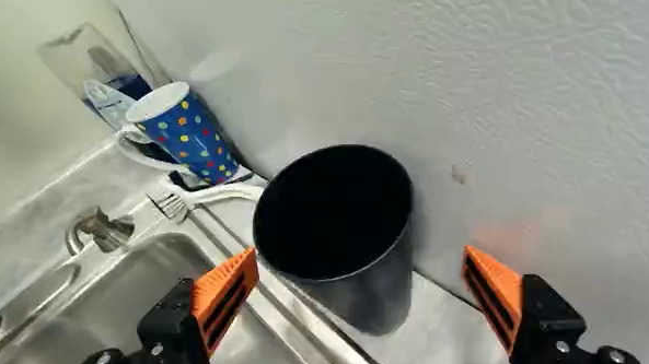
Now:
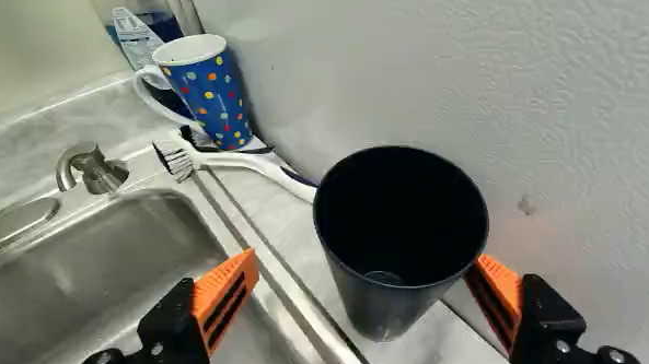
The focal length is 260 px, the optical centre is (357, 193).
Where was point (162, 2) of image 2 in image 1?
[125, 65]
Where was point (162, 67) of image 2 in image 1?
[136, 124]
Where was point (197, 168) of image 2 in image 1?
[192, 208]
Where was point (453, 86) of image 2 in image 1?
[359, 80]
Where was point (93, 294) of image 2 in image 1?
[127, 344]
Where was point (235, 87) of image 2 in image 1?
[208, 125]
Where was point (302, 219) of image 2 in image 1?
hidden
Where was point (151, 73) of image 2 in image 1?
[130, 131]
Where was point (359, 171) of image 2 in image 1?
[303, 179]
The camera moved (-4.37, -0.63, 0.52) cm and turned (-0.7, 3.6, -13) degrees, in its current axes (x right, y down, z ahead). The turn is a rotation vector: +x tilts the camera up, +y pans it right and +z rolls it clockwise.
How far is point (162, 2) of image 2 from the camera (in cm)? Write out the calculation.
Same point in image 1: (125, 65)
Lens distortion: small
With the camera's turn undone = (125, 65) rotated by (0.7, -3.6, 13) degrees = (131, -1)
Parallax in x = 131 - 162 = -31 px
Pixels from centre = 131 - 357 = -226 px
Depth = (focal length * move right - pixels from centre * move ahead) / parallax = (260 * (-4.37) - (-226) * 0.52) / (-31) = (-1136.2 - (-117.52)) / (-31) = -1018.68 / (-31) = 32.9 cm
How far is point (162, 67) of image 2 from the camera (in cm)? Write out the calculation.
Same point in image 1: (136, 124)
Lens distortion: small
With the camera's turn undone = (136, 124) rotated by (0.7, -3.6, 13) degrees = (129, 64)
Parallax in x = 129 - 162 = -33 px
Pixels from centre = 129 - 357 = -228 px
Depth = (focal length * move right - pixels from centre * move ahead) / parallax = (260 * (-4.37) - (-228) * 0.52) / (-33) = (-1136.2 - (-118.56)) / (-33) = -1017.64 / (-33) = 30.8 cm
